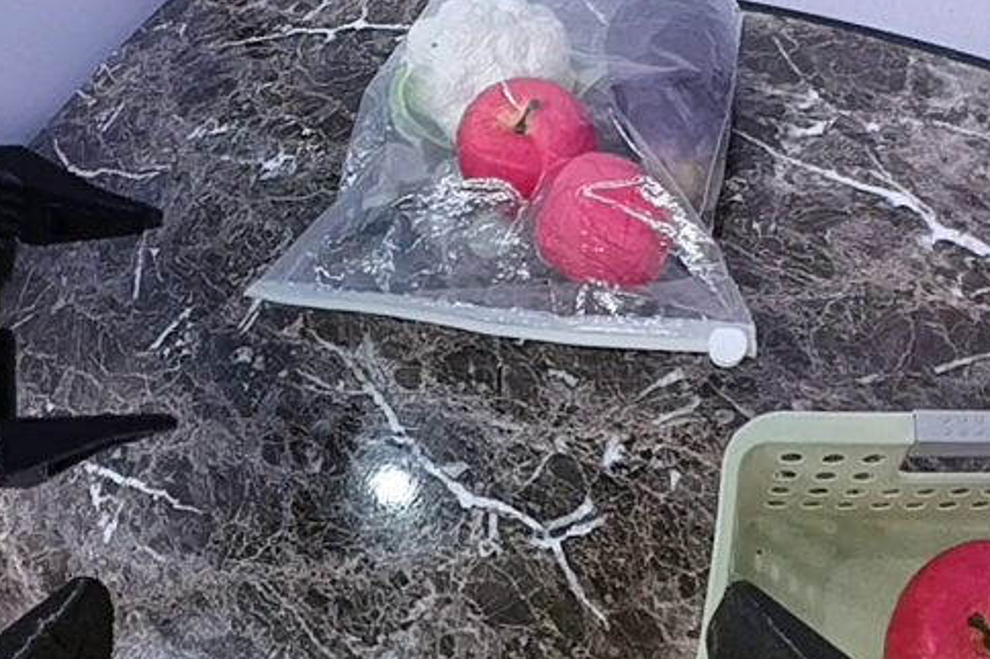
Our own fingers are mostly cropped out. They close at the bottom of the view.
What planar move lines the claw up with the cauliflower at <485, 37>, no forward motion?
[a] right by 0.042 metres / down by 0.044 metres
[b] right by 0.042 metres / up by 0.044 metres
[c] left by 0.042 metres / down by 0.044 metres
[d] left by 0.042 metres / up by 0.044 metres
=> b
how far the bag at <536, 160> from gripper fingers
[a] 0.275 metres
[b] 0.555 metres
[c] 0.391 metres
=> a
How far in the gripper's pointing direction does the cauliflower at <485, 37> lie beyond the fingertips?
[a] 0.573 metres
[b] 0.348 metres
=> b
